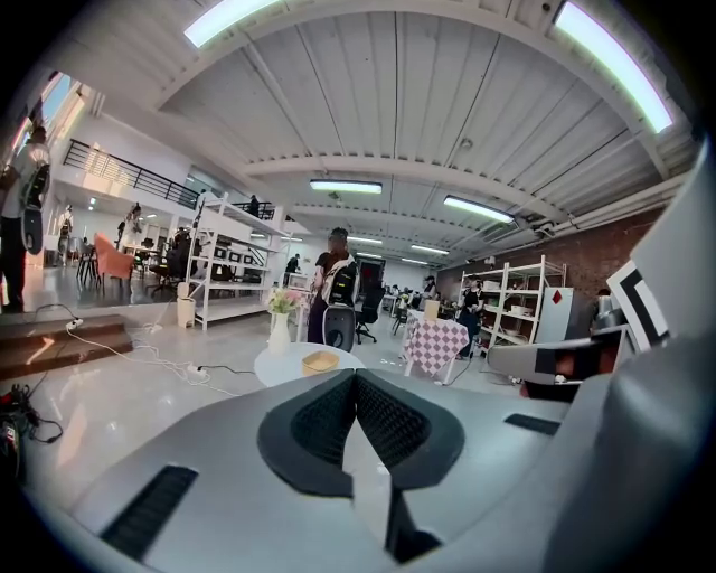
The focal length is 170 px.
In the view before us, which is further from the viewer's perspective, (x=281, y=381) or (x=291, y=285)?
(x=291, y=285)

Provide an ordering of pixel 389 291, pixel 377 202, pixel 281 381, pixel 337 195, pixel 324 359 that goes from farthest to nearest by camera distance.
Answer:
pixel 389 291
pixel 377 202
pixel 337 195
pixel 324 359
pixel 281 381

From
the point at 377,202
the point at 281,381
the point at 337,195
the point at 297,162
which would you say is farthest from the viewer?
the point at 377,202

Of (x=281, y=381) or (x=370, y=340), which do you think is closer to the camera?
(x=281, y=381)

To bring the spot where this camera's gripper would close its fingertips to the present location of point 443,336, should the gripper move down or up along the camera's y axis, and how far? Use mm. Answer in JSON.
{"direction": "down", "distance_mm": 443}

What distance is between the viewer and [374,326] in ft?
13.95

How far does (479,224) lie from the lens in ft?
10.50

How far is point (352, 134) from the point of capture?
1662 millimetres

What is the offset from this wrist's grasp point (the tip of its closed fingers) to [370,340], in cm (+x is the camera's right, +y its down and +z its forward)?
(31.0, 87.9, 297.0)

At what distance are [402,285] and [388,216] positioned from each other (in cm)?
220.8

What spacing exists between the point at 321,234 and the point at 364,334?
3466 mm

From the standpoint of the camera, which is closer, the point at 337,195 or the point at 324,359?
the point at 324,359

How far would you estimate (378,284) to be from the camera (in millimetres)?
3121

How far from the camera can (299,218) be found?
14.906 ft

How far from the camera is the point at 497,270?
326.7 cm

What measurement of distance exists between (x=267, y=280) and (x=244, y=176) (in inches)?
89.39

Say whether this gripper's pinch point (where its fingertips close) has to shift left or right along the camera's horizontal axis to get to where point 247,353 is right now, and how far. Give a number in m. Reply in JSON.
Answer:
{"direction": "left", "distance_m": 1.255}

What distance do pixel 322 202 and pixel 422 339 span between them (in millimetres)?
3743

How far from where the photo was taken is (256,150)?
1.99 m

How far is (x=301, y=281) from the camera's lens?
2639 millimetres

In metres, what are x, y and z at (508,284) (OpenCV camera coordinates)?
(3.297, -0.140, 2.847)

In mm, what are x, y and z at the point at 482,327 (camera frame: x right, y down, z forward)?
(2862, 802, 3164)

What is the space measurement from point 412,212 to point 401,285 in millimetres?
2314

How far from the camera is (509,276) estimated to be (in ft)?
9.19

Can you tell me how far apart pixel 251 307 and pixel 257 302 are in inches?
16.38

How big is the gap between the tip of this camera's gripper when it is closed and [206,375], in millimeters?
1782

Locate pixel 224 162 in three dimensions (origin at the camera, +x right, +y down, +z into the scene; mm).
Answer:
(-2079, -2068, 1901)
